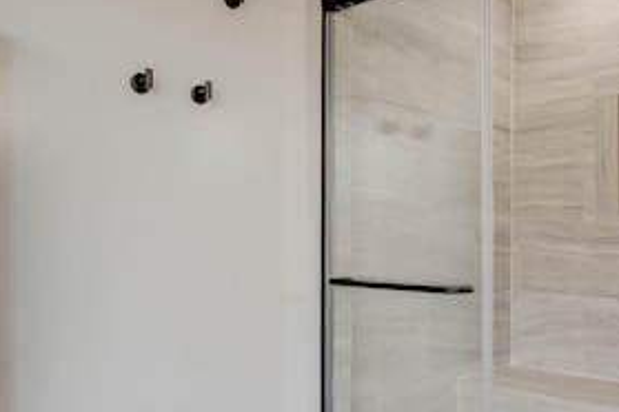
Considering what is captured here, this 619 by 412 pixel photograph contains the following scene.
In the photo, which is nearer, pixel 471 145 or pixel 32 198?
pixel 32 198

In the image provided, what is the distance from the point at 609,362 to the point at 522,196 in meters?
0.85

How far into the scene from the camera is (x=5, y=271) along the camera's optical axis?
1.83m

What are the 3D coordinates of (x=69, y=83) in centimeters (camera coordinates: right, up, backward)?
(-63, 32, -196)

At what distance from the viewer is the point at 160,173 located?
212 cm

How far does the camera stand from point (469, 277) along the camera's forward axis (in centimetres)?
224

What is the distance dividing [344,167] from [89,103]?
2.84ft

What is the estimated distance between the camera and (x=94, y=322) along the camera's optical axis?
197 cm

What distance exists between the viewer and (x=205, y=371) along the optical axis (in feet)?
7.16

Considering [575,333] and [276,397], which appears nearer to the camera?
[276,397]

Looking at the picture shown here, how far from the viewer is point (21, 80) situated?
6.14 ft

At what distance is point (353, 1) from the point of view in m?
2.36

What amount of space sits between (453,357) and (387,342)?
25 cm

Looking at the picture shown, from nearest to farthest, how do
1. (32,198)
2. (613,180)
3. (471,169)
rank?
1. (32,198)
2. (471,169)
3. (613,180)

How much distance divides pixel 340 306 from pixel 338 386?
0.92ft

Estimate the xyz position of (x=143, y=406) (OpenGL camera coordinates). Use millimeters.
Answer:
(-478, -590, -2051)

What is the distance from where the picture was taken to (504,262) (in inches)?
124

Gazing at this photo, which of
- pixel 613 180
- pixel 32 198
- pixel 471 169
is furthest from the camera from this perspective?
pixel 613 180

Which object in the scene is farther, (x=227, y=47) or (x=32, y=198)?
(x=227, y=47)

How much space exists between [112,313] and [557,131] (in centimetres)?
207

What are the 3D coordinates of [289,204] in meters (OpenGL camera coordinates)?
(-0.06, 0.00, -2.43)

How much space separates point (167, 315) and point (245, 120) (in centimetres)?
68

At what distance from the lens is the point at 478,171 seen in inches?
86.8
